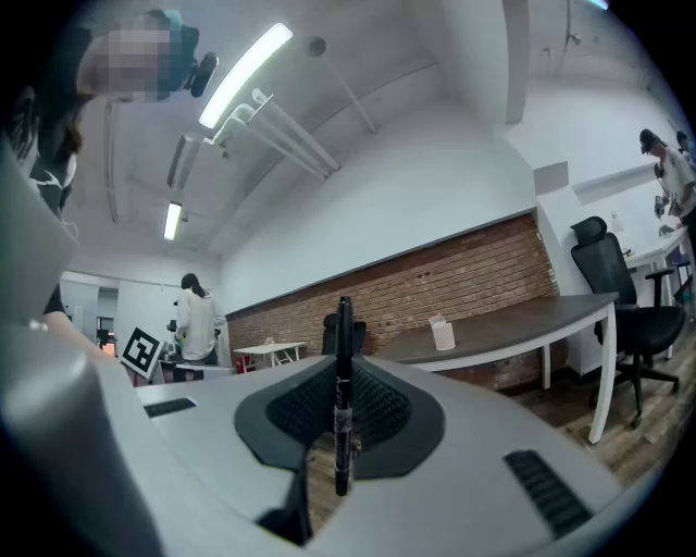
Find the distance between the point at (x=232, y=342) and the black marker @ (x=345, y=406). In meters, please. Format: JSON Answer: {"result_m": 4.41}
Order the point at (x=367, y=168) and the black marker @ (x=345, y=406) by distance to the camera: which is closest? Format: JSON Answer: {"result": "black marker @ (x=345, y=406)"}
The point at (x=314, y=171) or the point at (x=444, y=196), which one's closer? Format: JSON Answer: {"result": "point at (x=444, y=196)"}
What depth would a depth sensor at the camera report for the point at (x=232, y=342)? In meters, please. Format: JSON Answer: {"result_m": 3.24}
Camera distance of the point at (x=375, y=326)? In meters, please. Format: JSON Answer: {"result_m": 1.56}
